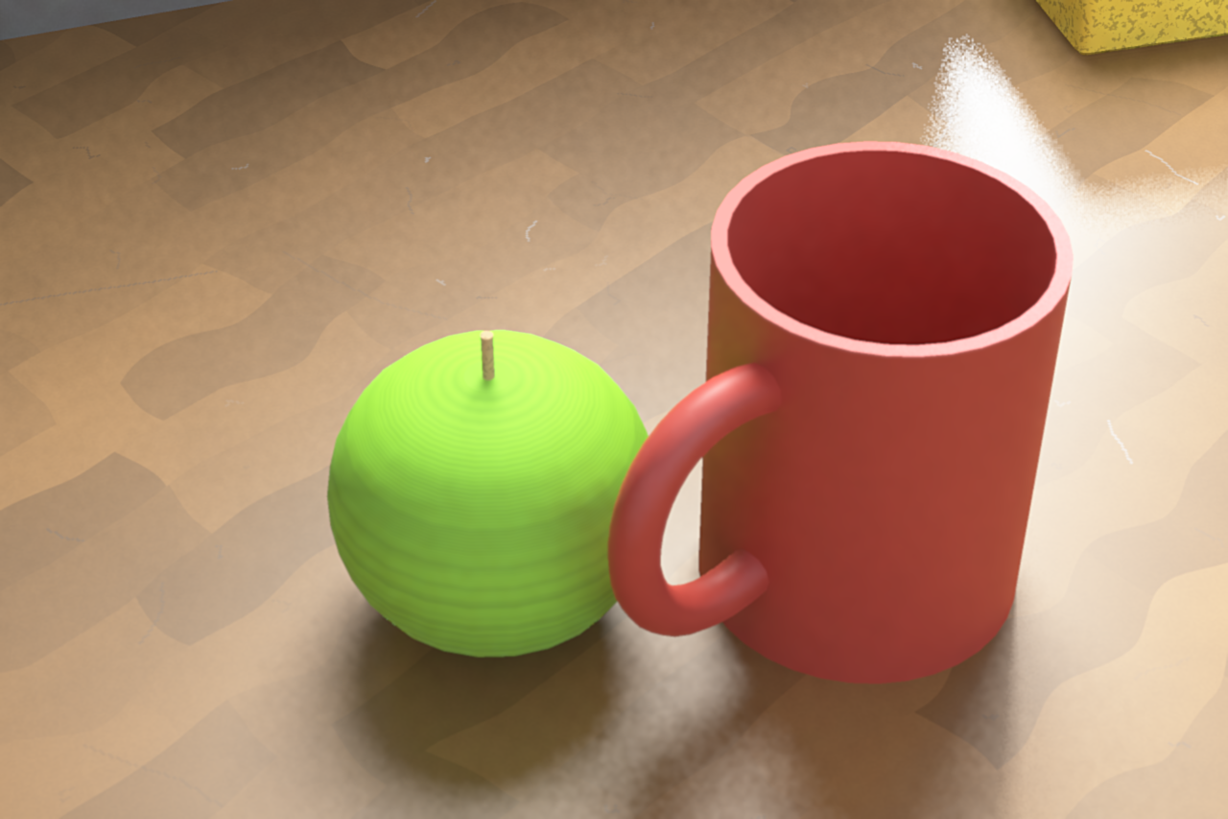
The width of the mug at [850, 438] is seven centimetres.
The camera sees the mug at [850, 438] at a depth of thirty-nine centimetres.
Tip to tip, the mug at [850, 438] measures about eleven centimetres.
